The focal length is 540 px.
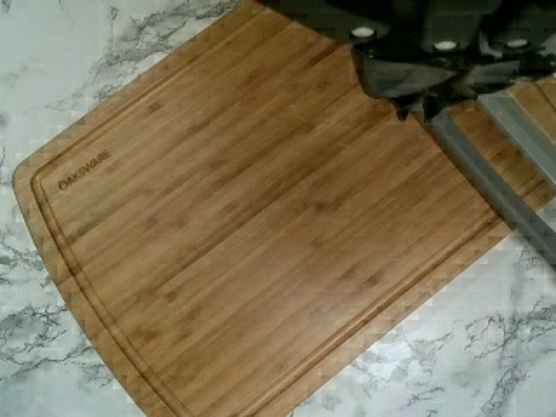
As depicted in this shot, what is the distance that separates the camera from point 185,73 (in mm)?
462

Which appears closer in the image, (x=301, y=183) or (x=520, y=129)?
(x=520, y=129)

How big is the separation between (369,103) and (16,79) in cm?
30.4

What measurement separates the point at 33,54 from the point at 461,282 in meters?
0.412

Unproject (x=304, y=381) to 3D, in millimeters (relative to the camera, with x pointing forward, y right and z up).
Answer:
(409, 21, -131)

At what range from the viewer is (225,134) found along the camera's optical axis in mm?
447

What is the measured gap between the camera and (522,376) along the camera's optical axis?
0.400m

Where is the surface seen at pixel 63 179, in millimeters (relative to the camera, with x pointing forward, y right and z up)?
(458, -175, 24)

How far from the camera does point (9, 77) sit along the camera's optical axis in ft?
1.589

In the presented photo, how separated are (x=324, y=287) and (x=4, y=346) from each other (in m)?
0.255

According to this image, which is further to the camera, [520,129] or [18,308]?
[18,308]

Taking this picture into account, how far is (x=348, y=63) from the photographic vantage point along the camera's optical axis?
444mm

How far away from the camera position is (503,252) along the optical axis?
16.54 inches

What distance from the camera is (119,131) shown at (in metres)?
0.460

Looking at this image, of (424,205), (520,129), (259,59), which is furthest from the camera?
(259,59)

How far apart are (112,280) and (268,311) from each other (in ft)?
0.415

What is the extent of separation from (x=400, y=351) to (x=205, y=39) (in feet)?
1.006

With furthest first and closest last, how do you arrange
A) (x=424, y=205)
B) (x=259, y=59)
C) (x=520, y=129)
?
(x=259, y=59)
(x=424, y=205)
(x=520, y=129)

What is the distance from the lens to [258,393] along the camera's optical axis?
41.2cm

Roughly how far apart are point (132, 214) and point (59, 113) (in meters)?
0.112

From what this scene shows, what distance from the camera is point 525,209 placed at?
38.9cm

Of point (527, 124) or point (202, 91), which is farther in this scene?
point (202, 91)

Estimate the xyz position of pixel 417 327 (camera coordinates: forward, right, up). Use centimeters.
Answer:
(41.8, 11.1, -9.4)
